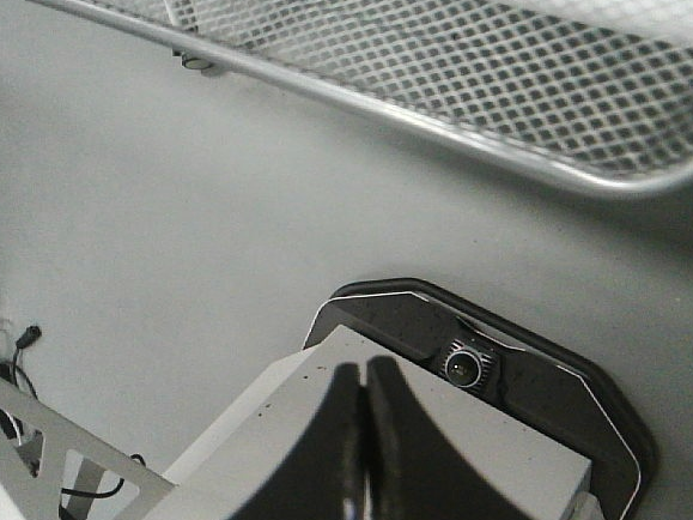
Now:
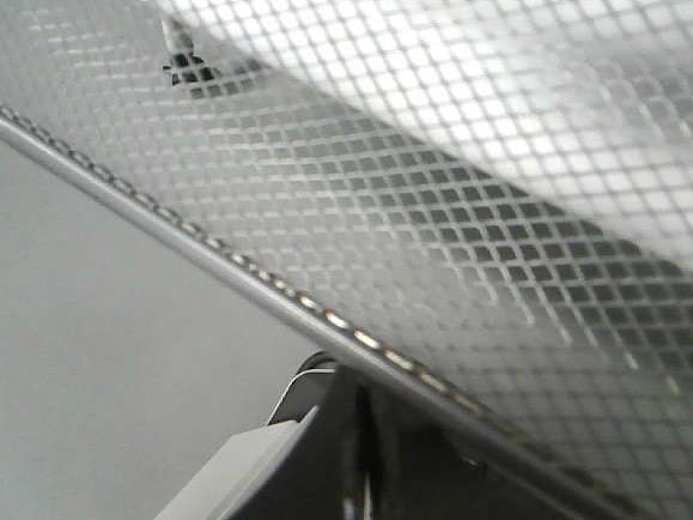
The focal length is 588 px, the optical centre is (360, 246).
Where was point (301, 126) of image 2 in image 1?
out of view
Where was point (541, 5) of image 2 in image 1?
out of view
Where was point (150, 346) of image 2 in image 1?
[188, 305]
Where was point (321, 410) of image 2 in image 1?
on the gripper
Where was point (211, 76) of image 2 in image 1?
out of view
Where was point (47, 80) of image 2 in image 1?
out of view
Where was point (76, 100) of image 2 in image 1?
out of view
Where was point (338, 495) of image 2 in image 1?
on the gripper
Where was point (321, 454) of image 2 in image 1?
on the gripper
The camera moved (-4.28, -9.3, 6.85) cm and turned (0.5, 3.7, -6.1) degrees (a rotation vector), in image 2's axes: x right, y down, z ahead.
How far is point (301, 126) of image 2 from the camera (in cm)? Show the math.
In image 1: out of view, so can't triangulate
Estimated depth ≈ 16.6 cm
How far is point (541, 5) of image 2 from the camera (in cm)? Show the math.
In image 1: out of view, so can't triangulate
Estimated depth ≈ 16.5 cm
